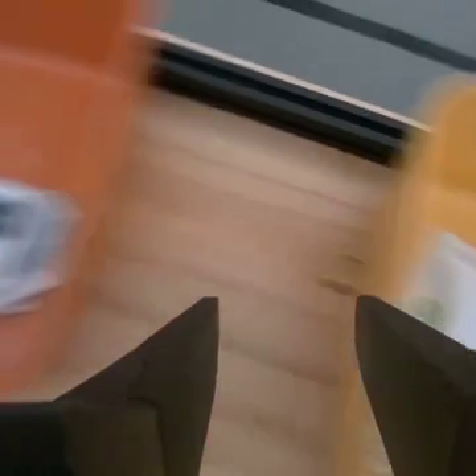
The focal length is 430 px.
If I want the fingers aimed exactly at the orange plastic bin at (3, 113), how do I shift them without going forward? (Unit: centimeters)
Left by 14.6 cm, up by 3.9 cm

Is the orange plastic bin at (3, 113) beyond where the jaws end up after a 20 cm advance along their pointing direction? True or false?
False

